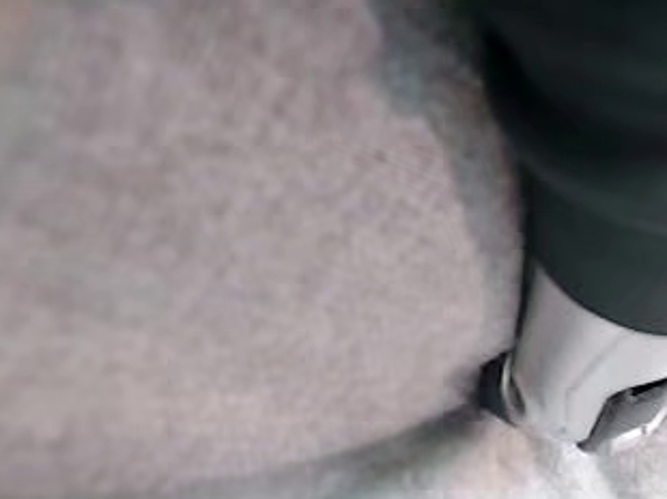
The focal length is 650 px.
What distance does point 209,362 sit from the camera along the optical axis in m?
0.058

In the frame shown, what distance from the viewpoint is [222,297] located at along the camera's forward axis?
57 millimetres

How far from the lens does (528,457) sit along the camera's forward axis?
9.7cm

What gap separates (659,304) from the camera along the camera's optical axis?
0.200 feet

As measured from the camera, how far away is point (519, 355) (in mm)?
76

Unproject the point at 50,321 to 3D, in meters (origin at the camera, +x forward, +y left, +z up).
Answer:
(0.051, 0.020, -0.005)

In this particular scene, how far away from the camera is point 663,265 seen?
5.9 cm

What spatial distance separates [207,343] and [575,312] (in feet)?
0.122

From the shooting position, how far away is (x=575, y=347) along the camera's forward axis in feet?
0.223

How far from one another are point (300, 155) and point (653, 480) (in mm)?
99

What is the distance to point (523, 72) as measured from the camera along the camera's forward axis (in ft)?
0.197

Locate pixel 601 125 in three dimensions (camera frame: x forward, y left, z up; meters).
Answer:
(0.056, -0.024, 0.011)

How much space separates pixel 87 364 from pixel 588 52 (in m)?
0.047

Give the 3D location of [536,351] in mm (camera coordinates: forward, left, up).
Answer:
(73, -24, -12)

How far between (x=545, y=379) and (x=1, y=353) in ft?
0.175

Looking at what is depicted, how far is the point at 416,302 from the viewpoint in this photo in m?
0.065

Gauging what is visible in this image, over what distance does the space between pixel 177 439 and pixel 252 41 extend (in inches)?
1.34
